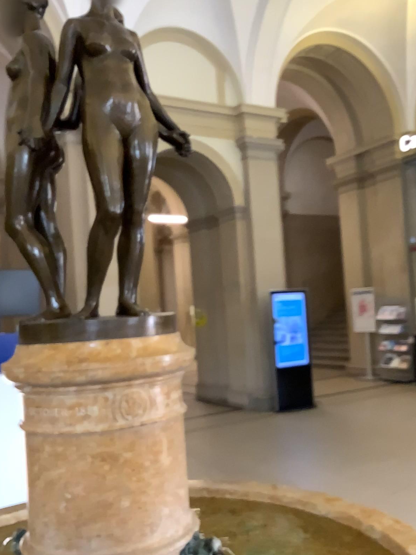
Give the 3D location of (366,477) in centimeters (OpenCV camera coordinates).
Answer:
(133, 168, 469)

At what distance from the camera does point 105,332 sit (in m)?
1.45

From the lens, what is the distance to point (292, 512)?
222cm

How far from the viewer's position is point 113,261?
154cm

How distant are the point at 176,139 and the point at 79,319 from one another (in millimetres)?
637

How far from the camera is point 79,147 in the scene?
4.96ft

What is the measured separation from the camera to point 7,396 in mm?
4608

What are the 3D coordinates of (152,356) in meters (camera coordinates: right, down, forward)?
(-0.14, 0.20, 1.46)

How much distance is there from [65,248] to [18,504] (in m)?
1.43

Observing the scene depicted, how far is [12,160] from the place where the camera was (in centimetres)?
158

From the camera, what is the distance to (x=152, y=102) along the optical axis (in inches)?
65.2

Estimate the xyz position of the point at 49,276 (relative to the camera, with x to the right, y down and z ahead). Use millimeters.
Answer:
(-440, -1, 1599)

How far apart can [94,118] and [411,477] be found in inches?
167

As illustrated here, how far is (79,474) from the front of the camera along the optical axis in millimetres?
1423

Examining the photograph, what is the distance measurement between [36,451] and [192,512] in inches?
18.9

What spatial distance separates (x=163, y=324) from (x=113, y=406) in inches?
9.8

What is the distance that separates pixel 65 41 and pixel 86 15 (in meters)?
0.11

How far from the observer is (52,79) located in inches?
61.0
